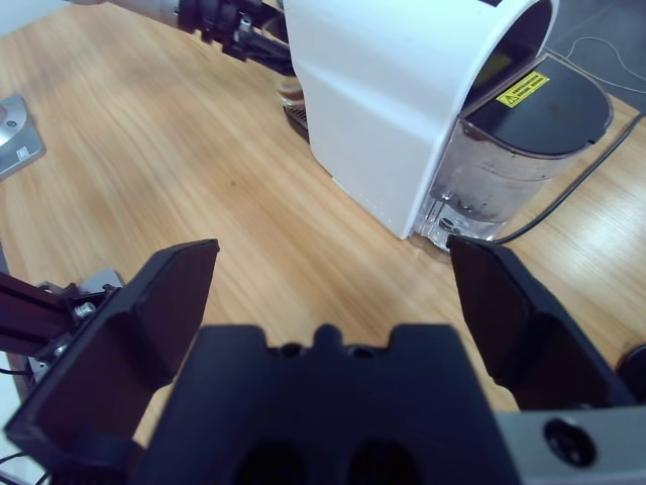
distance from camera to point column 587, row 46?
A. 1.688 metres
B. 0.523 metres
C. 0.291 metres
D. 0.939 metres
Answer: A.
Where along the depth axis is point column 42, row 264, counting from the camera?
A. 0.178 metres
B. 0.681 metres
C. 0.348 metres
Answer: C.
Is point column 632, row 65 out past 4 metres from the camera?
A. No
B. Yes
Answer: A.
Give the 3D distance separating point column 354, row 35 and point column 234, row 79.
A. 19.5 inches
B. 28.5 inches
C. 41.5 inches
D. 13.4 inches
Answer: D.
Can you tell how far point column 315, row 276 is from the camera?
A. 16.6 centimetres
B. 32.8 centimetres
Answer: B.
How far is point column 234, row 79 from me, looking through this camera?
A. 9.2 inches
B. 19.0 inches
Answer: B.
